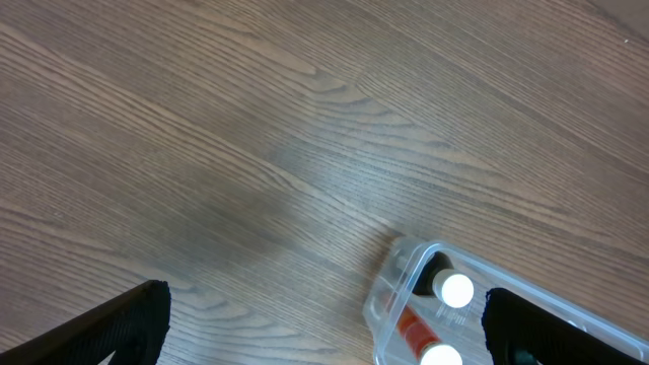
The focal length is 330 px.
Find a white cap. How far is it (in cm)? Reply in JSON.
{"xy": [451, 283], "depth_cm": 28.6}
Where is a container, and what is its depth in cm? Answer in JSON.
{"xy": [453, 322], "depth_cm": 40.9}
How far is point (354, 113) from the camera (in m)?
0.39
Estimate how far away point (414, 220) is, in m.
0.40
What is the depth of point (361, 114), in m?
0.39
